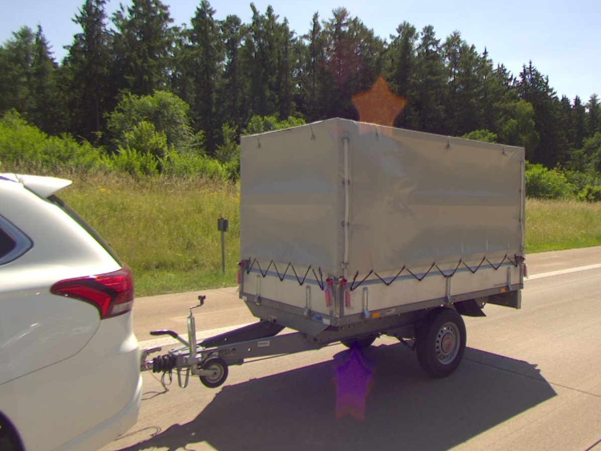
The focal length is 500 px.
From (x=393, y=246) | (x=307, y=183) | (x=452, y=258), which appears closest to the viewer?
(x=393, y=246)

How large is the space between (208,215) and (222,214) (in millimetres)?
100

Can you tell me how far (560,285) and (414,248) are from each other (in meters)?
6.71

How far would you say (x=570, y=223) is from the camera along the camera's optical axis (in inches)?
1029

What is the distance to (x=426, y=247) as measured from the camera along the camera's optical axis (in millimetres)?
4069

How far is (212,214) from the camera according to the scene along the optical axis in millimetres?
2972

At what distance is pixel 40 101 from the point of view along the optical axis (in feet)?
171

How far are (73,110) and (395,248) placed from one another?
61538mm

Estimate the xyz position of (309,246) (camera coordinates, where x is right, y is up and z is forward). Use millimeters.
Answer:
(92, -187, 4664)

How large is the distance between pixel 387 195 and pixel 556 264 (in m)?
10.7

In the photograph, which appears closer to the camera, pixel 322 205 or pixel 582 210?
pixel 322 205

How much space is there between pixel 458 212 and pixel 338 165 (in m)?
1.14

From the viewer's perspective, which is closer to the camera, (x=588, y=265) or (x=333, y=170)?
(x=333, y=170)

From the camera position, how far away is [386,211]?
380 centimetres

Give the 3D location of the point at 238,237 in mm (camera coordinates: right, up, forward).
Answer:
(-363, -70, 3024)

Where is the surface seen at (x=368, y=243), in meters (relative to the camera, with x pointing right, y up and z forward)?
(0.56, -0.14, 4.01)

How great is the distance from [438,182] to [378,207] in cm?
66

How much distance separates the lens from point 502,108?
76.9m

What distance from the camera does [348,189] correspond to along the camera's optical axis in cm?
420

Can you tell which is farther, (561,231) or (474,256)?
(561,231)

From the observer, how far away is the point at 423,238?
4.00 m

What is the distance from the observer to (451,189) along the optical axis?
4.31m

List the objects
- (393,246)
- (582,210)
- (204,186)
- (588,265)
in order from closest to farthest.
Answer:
1. (204,186)
2. (393,246)
3. (588,265)
4. (582,210)
